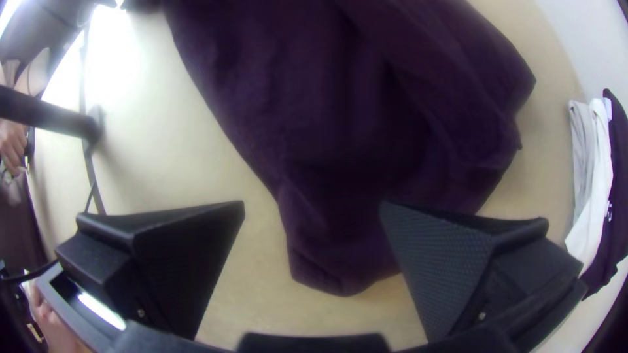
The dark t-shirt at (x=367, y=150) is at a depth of 14 cm.
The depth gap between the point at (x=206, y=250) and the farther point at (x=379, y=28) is 7 cm.
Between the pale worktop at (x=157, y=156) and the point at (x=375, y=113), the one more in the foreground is the point at (x=375, y=113).
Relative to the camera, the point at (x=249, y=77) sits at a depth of 14 cm.
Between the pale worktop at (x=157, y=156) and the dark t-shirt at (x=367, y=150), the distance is 17 cm.
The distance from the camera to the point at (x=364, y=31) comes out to 15 cm.
